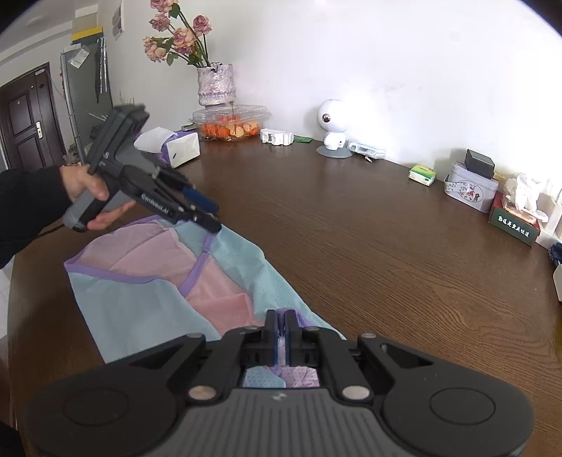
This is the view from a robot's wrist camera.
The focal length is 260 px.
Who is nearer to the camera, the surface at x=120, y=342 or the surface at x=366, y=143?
the surface at x=120, y=342

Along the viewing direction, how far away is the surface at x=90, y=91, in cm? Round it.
194 cm

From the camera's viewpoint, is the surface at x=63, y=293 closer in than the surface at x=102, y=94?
yes

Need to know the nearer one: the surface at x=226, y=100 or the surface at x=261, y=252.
the surface at x=261, y=252

